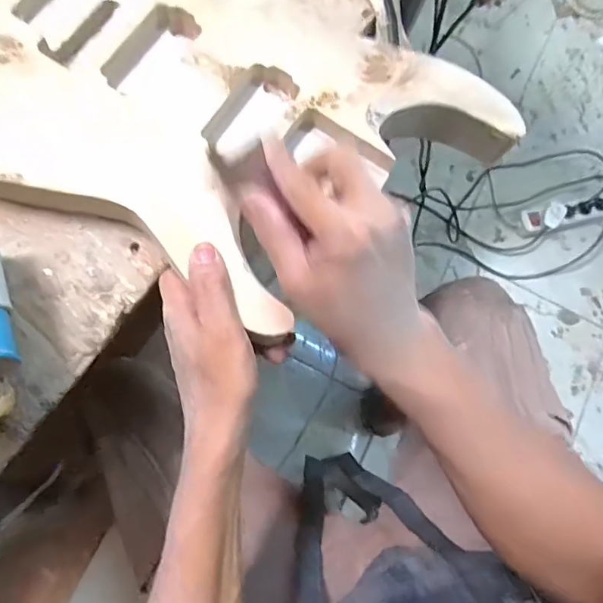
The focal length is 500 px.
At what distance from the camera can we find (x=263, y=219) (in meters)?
0.31

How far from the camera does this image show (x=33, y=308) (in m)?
0.35

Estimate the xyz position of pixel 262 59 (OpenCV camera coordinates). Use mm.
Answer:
(-31, -178, 379)

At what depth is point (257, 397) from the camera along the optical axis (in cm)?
103.7

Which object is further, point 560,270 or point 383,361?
point 560,270

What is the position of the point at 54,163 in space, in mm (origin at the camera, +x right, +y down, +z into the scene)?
(-175, -97, 342)

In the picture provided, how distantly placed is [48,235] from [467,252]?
1021 mm

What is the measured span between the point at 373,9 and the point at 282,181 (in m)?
0.26

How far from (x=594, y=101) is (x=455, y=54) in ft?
1.20

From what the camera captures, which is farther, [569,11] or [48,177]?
[569,11]

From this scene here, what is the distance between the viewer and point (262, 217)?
0.31m

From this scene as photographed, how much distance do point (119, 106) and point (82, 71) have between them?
0.04 m

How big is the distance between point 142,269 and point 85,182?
73 mm

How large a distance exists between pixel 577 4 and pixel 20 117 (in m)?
1.54

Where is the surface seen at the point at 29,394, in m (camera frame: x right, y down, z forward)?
(-0.191, 0.065, 0.333)

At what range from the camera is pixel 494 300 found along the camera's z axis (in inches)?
25.25

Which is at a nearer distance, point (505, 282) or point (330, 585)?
point (330, 585)

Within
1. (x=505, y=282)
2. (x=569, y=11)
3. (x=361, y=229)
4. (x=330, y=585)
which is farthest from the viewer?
(x=569, y=11)

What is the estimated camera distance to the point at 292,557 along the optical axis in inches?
19.16

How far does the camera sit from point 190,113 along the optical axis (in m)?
0.36

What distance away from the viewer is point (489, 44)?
54.18 inches

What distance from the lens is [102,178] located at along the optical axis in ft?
1.14

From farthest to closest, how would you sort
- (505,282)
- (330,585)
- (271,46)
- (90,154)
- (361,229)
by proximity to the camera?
(505,282)
(330,585)
(271,46)
(90,154)
(361,229)
